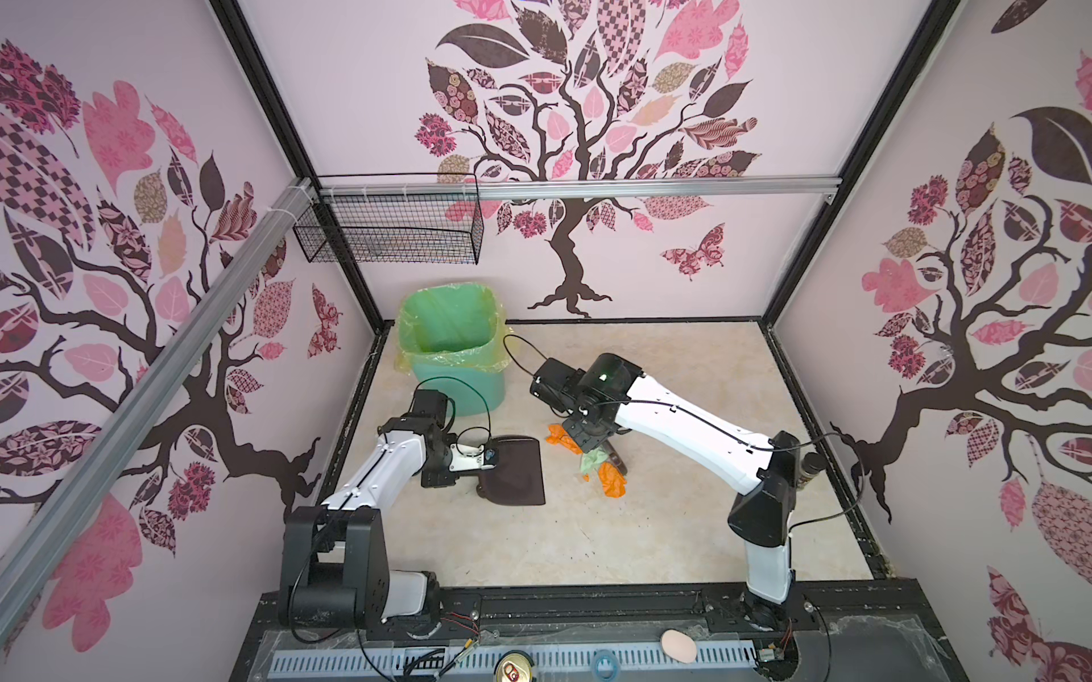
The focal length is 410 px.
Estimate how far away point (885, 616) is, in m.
0.75
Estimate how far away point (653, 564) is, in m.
0.82
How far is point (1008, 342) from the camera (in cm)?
62.0
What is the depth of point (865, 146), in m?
0.86
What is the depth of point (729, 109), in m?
0.83
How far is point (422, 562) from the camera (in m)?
0.81
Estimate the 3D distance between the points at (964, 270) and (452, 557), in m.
1.05
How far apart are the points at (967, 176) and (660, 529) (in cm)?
82.1
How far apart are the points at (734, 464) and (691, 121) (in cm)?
72.4
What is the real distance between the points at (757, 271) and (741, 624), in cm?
88.6
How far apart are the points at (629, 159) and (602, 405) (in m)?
0.64
